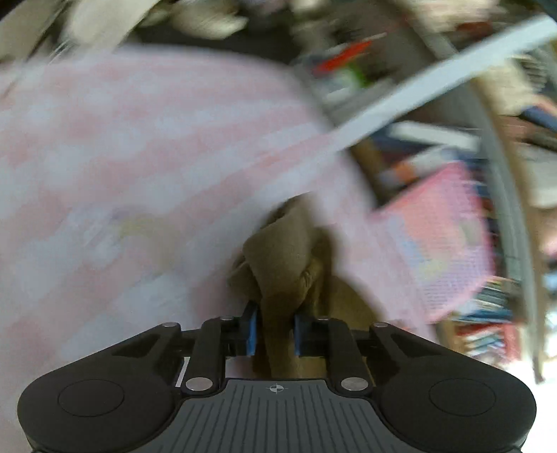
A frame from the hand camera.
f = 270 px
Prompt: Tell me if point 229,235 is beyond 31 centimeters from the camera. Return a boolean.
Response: false

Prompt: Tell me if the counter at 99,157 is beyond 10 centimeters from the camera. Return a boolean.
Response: true

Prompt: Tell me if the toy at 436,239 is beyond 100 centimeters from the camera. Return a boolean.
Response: false

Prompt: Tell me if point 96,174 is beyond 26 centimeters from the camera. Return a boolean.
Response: false

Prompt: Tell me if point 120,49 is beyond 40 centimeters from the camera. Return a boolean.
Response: false

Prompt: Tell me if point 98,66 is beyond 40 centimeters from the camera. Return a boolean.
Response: false

